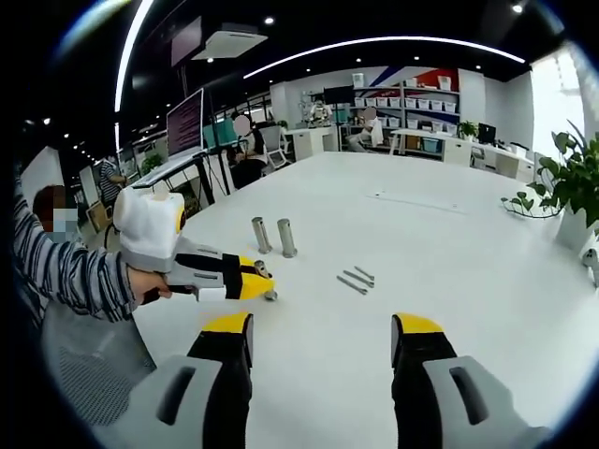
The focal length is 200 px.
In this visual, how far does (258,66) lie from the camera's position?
3.716m

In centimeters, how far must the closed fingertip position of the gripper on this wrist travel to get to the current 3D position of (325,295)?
13.2

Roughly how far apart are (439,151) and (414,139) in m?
0.690

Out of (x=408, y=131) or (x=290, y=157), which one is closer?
(x=408, y=131)

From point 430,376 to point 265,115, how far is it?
6.686m

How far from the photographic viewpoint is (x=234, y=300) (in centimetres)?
25.6

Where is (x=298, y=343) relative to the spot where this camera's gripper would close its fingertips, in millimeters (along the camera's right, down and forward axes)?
(-19, 67, 69)

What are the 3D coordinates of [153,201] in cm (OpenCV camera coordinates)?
(-14.3, -2.4, 13.5)

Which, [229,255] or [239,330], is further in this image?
[229,255]

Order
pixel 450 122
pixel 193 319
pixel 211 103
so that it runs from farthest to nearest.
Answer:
pixel 450 122 > pixel 211 103 > pixel 193 319

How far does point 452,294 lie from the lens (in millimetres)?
213

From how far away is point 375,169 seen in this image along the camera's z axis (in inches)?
28.83

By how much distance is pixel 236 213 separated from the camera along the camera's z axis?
1.677 feet

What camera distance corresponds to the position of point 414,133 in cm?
266.2

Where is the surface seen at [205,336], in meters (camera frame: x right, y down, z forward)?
(-0.068, 0.070, 0.101)

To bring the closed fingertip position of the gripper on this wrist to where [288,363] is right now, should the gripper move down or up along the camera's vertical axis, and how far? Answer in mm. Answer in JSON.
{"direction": "down", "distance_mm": 81}

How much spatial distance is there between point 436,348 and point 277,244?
12.48 inches

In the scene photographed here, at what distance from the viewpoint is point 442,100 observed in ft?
10.786

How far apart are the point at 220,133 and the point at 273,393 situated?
195.4cm

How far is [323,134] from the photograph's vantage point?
3.591 m

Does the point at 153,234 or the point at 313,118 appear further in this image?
the point at 313,118

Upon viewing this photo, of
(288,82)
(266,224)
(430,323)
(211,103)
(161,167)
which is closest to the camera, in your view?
(430,323)

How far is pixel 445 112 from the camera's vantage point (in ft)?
11.029

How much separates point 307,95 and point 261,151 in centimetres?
407.8

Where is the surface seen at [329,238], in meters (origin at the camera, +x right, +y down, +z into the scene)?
(0.035, 0.018, 0.367)

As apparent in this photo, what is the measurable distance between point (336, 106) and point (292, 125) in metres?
2.655

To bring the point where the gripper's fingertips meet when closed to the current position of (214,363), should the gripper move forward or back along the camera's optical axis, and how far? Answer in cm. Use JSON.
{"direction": "back", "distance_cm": 4.8}
